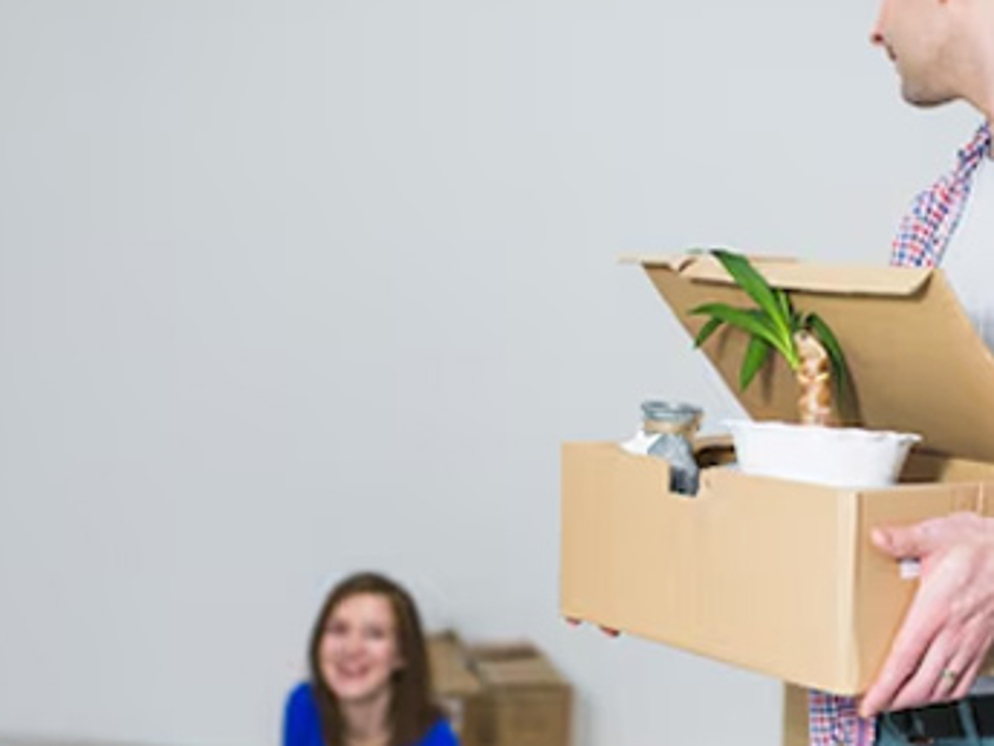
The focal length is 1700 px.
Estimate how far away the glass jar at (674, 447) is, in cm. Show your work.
Edge pixels: (674, 401), (674, 491)
Physical size ≈ 7.0 cm
Size in pixels = 491 - 401 = 90 px
Depth = focal length × physical size / size in pixels = 1700 × 7.0 / 90 = 132.2 cm
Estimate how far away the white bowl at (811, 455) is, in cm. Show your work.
Edge pixels: (729, 427), (918, 442)
Physical size ≈ 13.4 cm
Size in pixels = √((918 - 729)² + (442 - 427)²) = 190 px
Depth = focal length × physical size / size in pixels = 1700 × 13.4 / 190 = 119.9 cm
